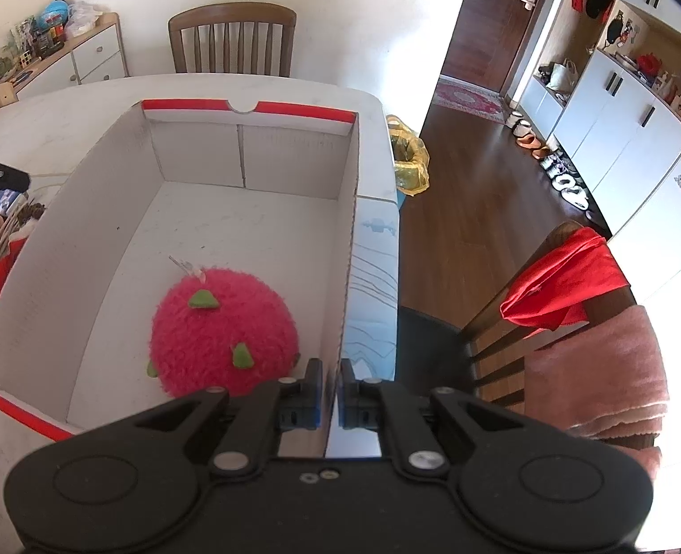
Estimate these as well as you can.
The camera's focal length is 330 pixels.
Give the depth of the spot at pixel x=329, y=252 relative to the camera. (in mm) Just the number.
306
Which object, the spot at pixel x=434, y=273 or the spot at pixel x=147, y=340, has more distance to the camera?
spot at pixel x=434, y=273
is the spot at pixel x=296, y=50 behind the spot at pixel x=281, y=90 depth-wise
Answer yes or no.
yes
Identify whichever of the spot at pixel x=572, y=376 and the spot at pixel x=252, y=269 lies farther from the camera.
spot at pixel x=572, y=376
